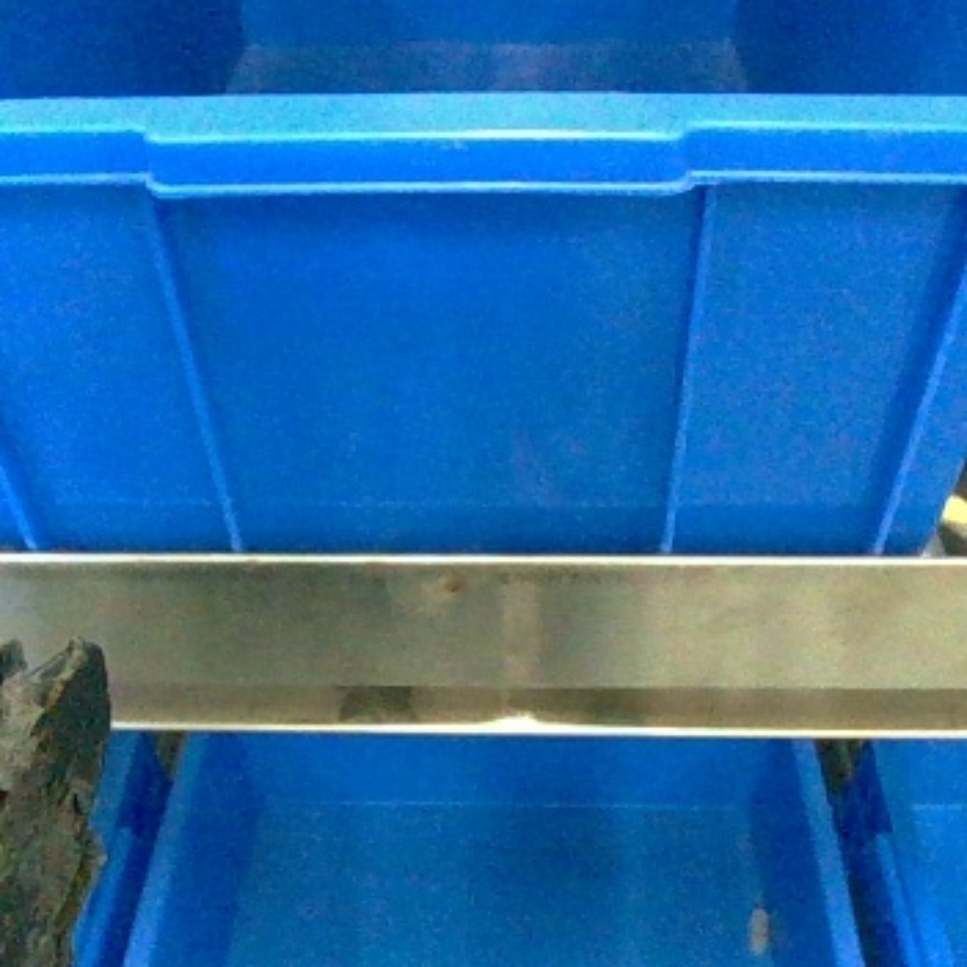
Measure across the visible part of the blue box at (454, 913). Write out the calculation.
Actual size ≈ 42.5 cm
Edge pixels: (141, 913), (849, 913)
Size in the image = 849 - 141 = 708 px
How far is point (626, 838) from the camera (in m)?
0.860
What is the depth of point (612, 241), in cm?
27.2
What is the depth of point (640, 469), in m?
0.328
